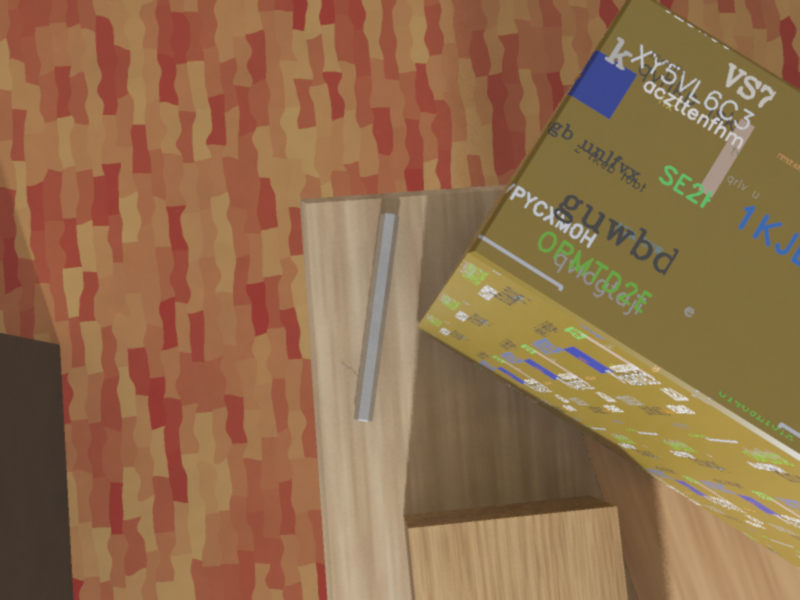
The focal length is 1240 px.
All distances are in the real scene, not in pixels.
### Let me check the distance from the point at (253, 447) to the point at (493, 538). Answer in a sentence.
The actual distance between the point at (253, 447) and the point at (493, 538) is close to 854 millimeters.

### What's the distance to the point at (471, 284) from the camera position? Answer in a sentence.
In camera coordinates, the point at (471, 284) has a depth of 241 millimeters.

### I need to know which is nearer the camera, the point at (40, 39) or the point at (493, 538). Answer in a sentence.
The nearer to the camera, of the point at (40, 39) and the point at (493, 538), is the point at (493, 538).

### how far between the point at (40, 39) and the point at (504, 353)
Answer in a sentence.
From the point at (40, 39) to the point at (504, 353) it is 1017 millimeters.

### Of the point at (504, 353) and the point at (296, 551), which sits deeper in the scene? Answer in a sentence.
Of the two, the point at (504, 353) and the point at (296, 551), the farther is the point at (296, 551).

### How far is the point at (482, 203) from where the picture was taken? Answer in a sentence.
From the viewpoint of this photo, the point at (482, 203) is 418 millimeters away.

